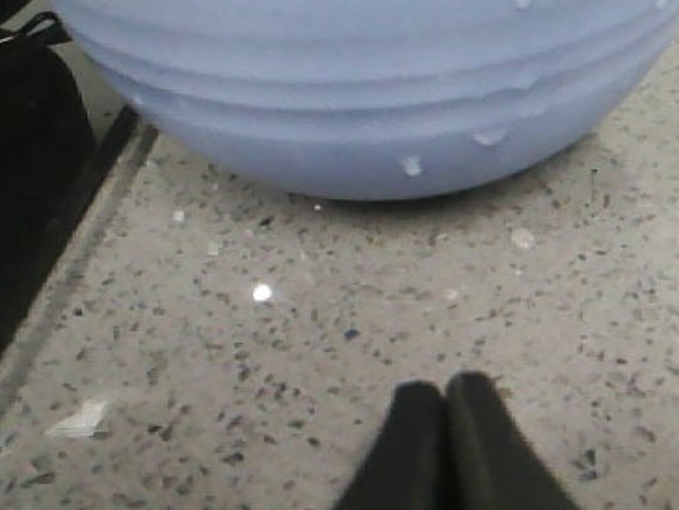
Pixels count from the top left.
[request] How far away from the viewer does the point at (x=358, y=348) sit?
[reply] 6.8 in, roughly.
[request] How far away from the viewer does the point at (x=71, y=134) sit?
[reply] 9.2 in, roughly.
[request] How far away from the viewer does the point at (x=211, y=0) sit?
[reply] 5.5 in, roughly.
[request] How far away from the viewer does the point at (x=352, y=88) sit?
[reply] 5.8 in, roughly.
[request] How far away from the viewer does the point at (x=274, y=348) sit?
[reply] 7.0 in, roughly.
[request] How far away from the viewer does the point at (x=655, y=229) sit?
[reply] 7.4 in, roughly.
